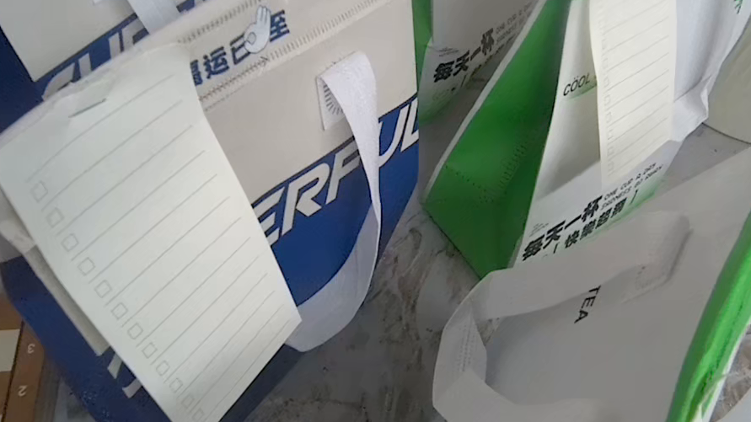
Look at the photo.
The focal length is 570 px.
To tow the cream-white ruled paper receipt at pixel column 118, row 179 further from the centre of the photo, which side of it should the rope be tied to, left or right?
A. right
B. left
B

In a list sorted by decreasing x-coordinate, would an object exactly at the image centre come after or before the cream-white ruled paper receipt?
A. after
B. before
B

